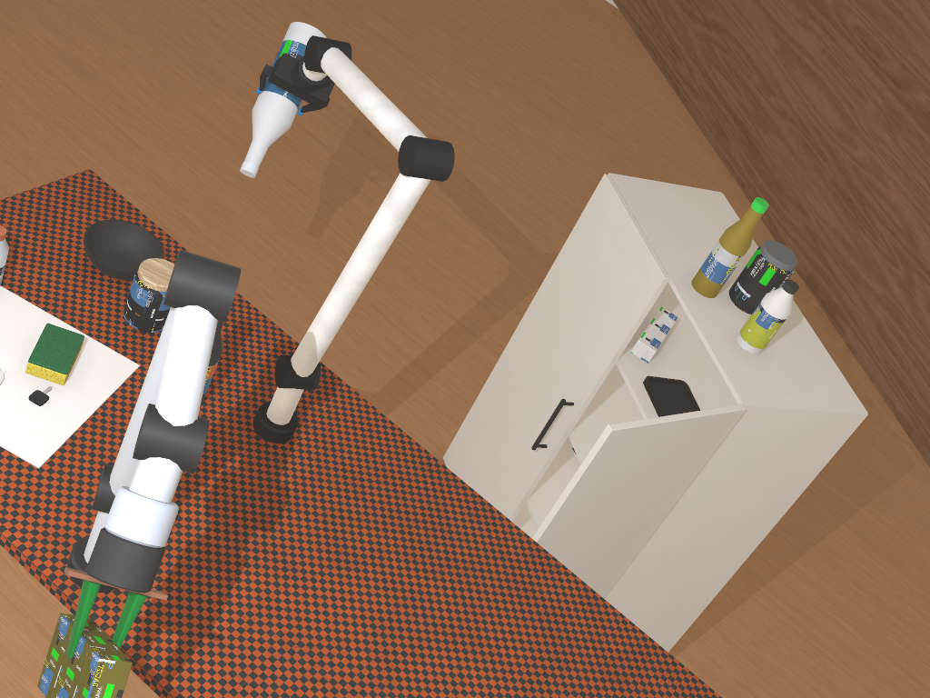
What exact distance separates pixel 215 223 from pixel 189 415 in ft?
7.86

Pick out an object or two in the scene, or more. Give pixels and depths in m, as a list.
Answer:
- bottle (276, 102): 2.367 m
- jar (149, 295): 2.294 m

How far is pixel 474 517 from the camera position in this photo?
2.34 metres

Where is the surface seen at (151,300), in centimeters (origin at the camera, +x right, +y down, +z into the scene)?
(-55.5, -8.6, 230.0)

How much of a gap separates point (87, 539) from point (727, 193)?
383.2cm

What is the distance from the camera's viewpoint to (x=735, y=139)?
5411 mm

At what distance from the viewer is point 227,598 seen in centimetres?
200.2

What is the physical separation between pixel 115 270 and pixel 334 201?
180.6cm

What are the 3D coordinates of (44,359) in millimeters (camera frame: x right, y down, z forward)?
(-701, 17, 2163)

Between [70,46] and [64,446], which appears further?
[70,46]

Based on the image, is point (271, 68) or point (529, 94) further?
point (529, 94)

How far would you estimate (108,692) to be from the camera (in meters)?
1.42

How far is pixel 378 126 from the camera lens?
1.93m

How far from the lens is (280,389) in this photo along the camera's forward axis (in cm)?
222.7

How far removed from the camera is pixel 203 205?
384.9cm

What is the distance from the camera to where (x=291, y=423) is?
2284 millimetres

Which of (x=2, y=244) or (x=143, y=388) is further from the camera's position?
(x=2, y=244)

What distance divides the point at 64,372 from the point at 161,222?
5.310ft
